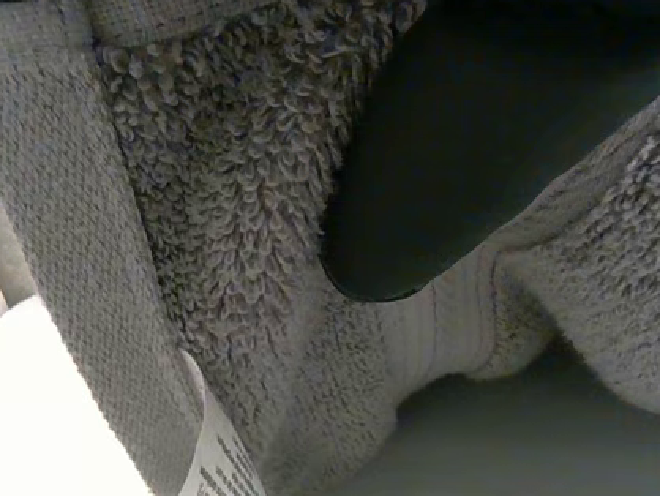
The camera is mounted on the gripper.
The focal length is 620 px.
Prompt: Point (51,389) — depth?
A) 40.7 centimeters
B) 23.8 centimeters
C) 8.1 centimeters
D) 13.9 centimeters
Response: A

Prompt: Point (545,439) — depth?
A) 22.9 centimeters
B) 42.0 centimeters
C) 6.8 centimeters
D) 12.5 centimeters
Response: A

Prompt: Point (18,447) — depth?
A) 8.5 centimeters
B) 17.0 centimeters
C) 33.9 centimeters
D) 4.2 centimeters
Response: C

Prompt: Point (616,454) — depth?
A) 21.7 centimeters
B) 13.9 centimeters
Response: A

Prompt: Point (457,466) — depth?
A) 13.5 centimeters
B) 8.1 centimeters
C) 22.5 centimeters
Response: C

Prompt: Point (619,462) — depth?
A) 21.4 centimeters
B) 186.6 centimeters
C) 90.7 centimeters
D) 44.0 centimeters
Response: A

